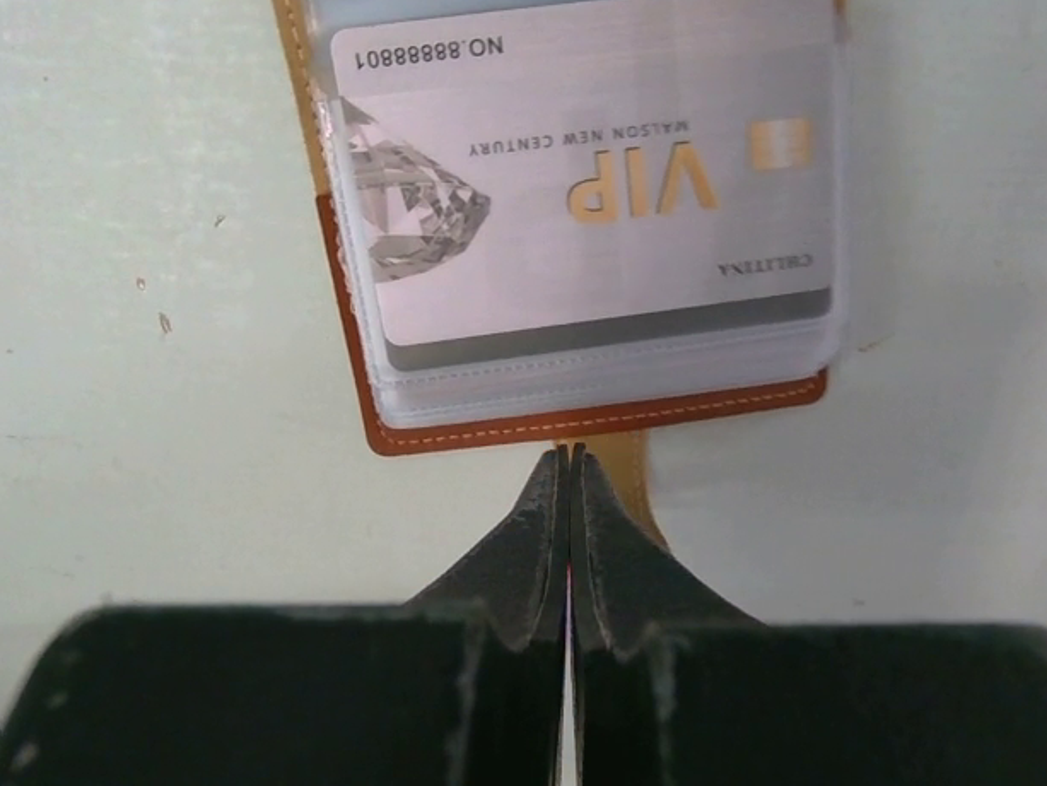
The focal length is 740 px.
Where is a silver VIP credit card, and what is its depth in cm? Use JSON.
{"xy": [581, 176], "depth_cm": 13.0}
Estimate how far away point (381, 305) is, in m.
0.132
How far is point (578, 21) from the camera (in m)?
0.123
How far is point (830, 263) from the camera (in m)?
0.141
